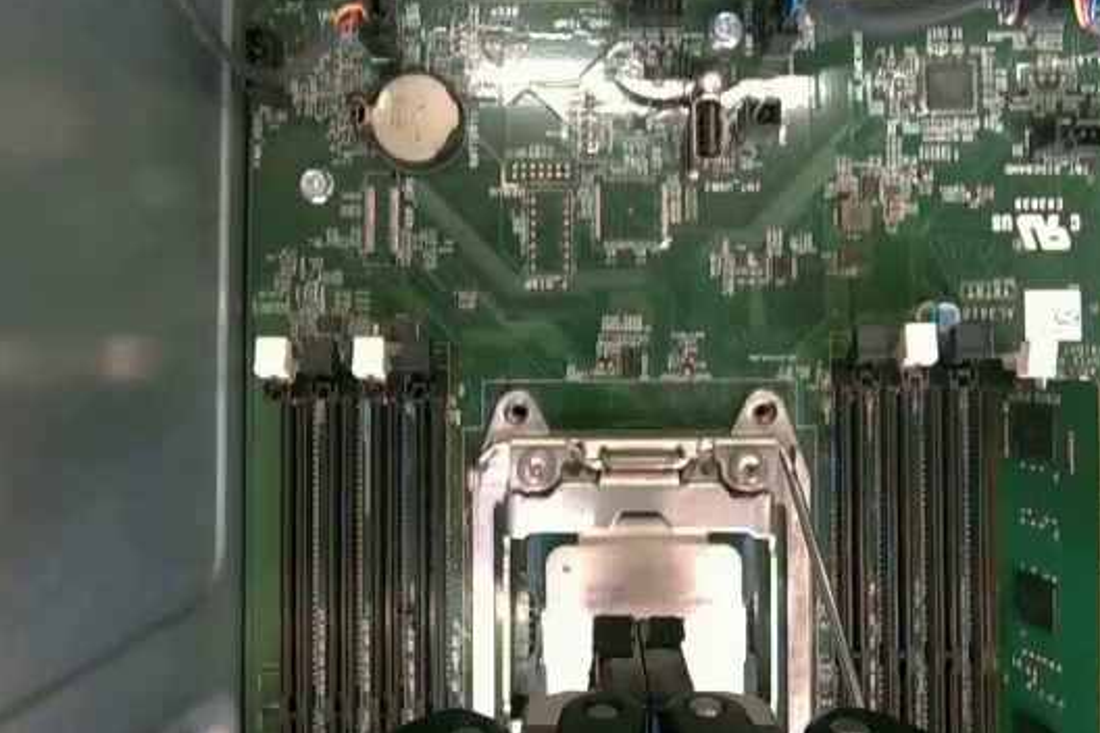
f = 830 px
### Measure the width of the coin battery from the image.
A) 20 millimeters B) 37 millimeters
A)

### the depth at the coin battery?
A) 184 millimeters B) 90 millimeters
A)

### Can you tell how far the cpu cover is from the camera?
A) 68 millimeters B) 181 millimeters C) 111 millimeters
B)

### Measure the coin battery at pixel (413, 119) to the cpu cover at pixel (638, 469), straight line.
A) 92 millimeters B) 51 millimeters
A)

